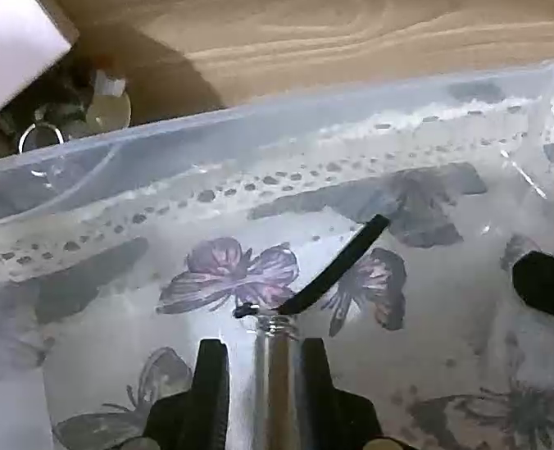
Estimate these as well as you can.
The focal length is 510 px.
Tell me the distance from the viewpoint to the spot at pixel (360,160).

roughly 24.5 cm

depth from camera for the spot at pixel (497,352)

roughly 18.3 cm

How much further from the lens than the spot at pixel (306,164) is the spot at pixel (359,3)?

roughly 3.7 cm

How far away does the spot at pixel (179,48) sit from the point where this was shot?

roughly 25.9 cm

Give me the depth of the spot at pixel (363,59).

roughly 30.6 cm

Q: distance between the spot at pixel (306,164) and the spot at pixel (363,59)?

roughly 11.0 cm

